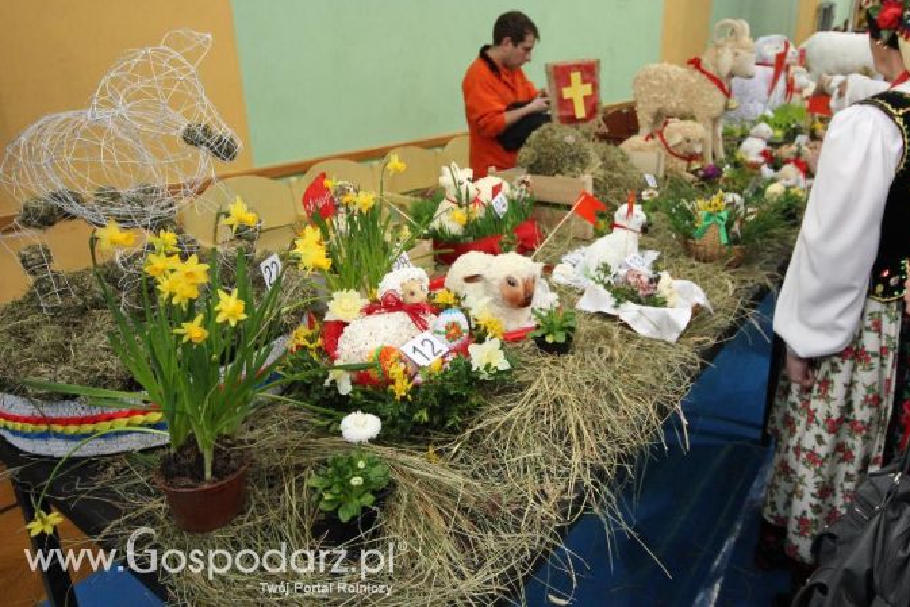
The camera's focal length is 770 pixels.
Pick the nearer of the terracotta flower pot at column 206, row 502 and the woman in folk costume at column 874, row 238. the terracotta flower pot
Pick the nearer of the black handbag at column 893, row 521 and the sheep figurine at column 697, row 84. the black handbag
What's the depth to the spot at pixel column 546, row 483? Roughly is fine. 134 centimeters
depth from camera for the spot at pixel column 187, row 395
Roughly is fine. 118 centimeters
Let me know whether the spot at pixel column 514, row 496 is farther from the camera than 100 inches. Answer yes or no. no
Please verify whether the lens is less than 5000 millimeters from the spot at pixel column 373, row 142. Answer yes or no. yes
